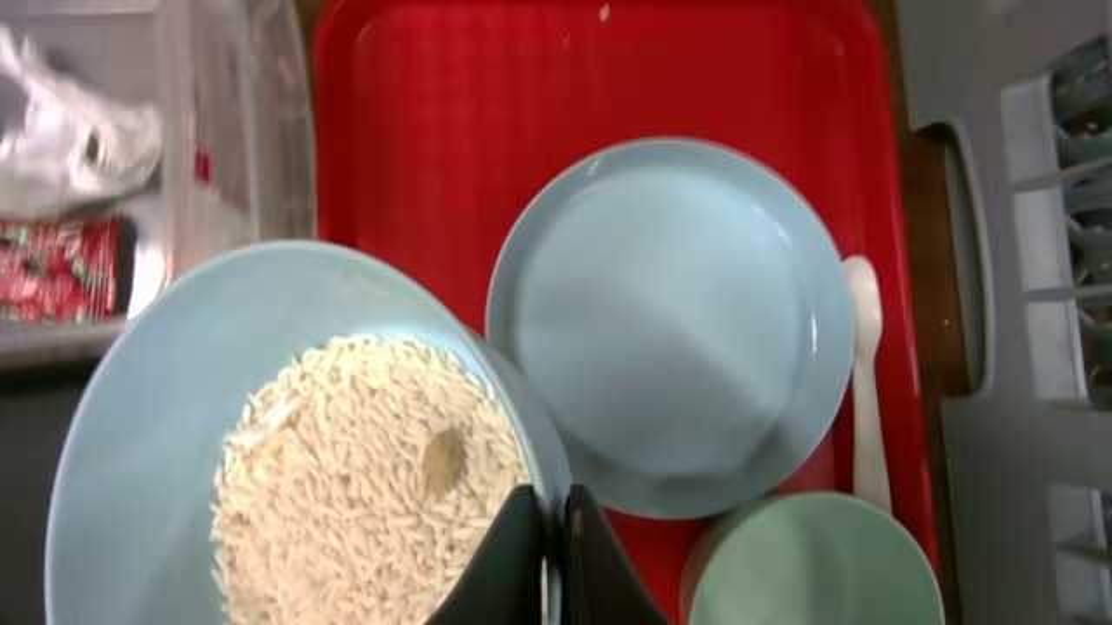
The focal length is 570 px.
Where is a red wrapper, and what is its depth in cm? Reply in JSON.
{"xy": [59, 263], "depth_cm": 25.2}
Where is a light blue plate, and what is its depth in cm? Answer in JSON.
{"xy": [669, 313], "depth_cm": 29.4}
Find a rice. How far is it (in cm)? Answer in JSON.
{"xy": [344, 549], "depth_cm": 12.6}
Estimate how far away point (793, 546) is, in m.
0.285
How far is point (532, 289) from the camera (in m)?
0.285
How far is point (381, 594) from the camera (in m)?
0.123
